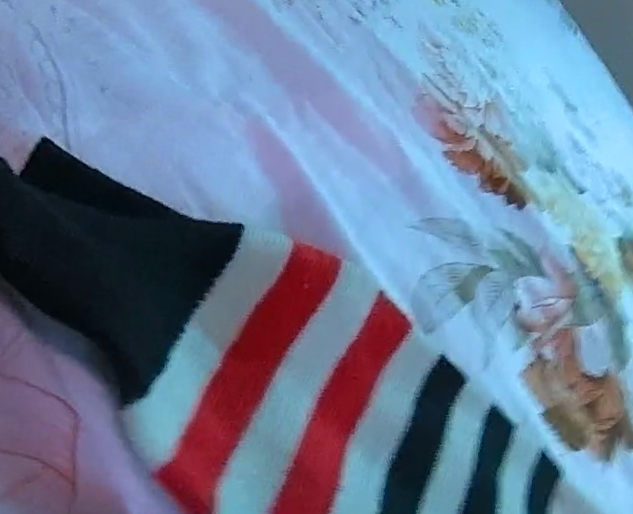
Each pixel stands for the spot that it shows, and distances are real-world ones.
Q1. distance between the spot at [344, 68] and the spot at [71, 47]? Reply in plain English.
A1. That's roughly 16.6cm.

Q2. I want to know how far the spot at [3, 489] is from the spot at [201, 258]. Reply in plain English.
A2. That's roughly 9.6cm.

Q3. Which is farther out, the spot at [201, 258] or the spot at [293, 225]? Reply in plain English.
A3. The spot at [293, 225].

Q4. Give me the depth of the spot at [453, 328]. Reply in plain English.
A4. Close to 28.7cm.

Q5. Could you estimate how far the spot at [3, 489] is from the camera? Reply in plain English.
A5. Its depth is about 13.6cm.

